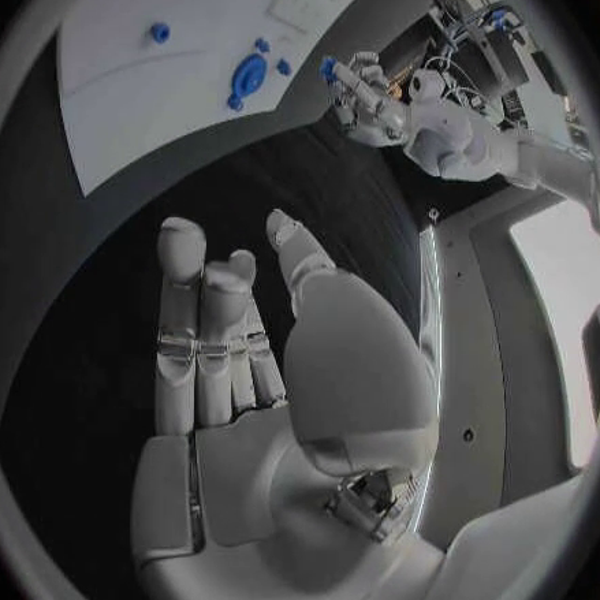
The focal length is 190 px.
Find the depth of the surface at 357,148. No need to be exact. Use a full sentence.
The distance between the lens and the surface at 357,148 is 165 centimeters.
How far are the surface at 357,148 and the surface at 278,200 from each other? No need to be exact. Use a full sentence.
The direct distance between the surface at 357,148 and the surface at 278,200 works out to 144 centimeters.
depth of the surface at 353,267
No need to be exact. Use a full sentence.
The image puts the surface at 353,267 at a depth of 107 centimeters.
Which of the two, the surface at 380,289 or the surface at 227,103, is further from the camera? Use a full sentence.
Between the surface at 380,289 and the surface at 227,103, the one lying at greater depth is the surface at 380,289.
